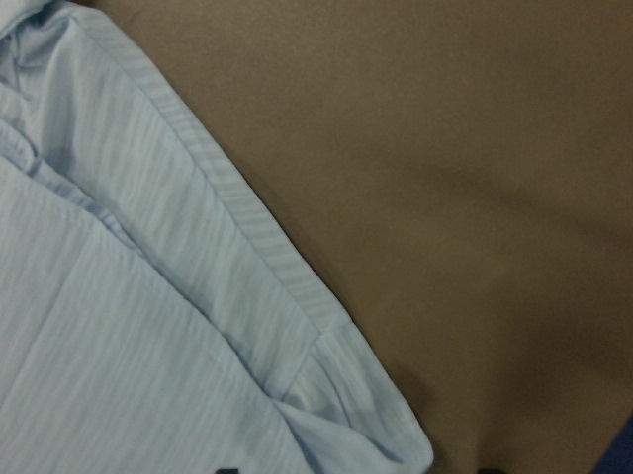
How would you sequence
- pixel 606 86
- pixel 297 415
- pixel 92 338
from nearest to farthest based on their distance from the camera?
1. pixel 606 86
2. pixel 297 415
3. pixel 92 338

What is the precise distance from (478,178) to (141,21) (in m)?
0.137

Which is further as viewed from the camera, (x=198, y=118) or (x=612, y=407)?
(x=198, y=118)

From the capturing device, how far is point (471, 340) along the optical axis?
0.480ft

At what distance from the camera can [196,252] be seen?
0.170m

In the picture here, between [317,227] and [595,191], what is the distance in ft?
0.283

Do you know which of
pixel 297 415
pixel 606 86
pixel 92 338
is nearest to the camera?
pixel 606 86

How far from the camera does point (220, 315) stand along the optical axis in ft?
0.551

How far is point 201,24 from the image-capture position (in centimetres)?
16.8

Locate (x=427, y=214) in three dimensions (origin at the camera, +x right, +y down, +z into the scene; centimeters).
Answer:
(3.6, -0.7, 14.9)

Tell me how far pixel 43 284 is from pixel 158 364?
6.0cm

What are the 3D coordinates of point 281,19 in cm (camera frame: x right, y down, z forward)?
(-1.3, -7.6, 16.0)

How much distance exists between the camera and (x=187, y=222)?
0.170 m

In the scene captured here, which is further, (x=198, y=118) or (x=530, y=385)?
(x=198, y=118)

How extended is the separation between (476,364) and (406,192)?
0.060 m

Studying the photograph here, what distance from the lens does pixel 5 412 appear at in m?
0.194

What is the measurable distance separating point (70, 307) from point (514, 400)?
0.168 metres

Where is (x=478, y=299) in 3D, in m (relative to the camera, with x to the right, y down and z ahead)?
(0.051, 0.020, 0.145)

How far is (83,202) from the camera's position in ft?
0.593

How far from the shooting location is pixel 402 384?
0.501 ft

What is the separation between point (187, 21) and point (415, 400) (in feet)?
0.518

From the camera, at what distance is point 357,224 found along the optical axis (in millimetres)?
155
